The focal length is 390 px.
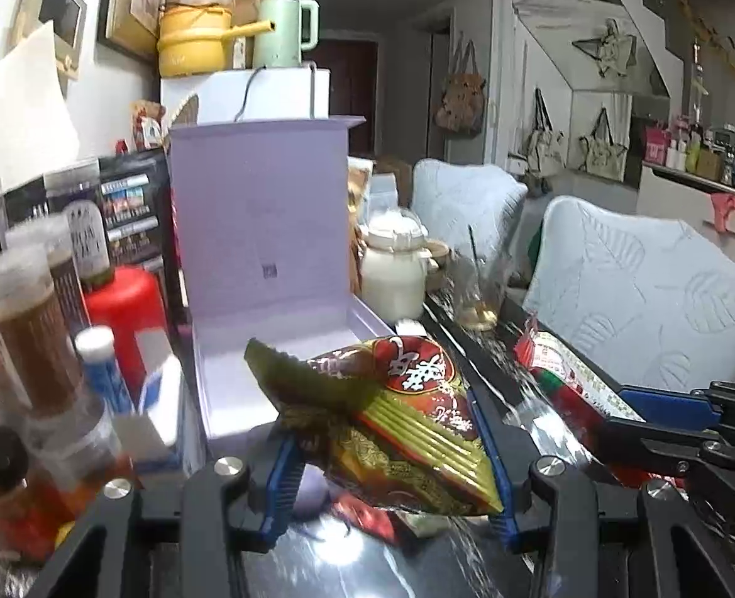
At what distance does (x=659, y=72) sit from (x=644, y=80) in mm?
1069

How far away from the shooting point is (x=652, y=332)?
1.451ft

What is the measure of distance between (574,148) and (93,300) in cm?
261.4

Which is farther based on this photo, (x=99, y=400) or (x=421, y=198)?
(x=421, y=198)

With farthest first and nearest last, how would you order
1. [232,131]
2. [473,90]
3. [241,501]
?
[473,90]
[232,131]
[241,501]

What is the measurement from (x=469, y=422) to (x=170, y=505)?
0.250ft

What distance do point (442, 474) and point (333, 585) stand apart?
225 millimetres

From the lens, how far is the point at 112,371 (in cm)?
25.0

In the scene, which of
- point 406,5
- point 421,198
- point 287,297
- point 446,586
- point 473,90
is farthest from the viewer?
point 406,5

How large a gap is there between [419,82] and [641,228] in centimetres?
313.8

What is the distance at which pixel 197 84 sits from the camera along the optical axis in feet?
2.95

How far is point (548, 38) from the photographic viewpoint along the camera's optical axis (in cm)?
174.6

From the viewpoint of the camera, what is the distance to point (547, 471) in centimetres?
7.2

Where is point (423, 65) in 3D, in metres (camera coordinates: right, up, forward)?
(0.477, 2.064, 2.953)

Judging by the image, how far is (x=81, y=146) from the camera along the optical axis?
1.811ft

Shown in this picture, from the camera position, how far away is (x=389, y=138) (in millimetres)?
3669

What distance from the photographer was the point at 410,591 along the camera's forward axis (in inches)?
8.57

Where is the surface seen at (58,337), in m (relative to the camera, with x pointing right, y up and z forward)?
(-0.204, -0.026, 0.193)

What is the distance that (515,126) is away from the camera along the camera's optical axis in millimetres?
1922

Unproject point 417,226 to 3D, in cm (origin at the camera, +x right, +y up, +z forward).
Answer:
(6.8, 10.0, 52.2)

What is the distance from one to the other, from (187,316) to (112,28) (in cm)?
64.7

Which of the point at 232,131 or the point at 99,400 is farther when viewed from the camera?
the point at 232,131

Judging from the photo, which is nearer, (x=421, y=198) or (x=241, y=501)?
(x=241, y=501)
